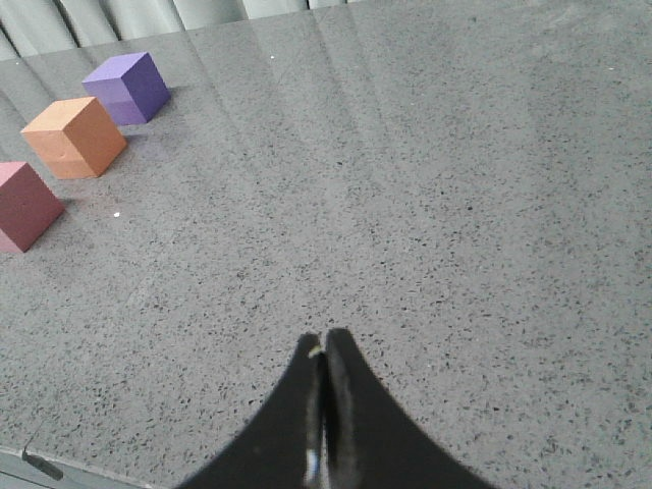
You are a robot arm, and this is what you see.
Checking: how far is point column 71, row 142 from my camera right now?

I'd say 49.8 cm.

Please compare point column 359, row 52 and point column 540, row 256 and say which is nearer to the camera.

Point column 540, row 256 sits closer.

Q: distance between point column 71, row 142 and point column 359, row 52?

Close to 32.1 cm.

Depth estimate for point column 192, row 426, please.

28.5 cm.

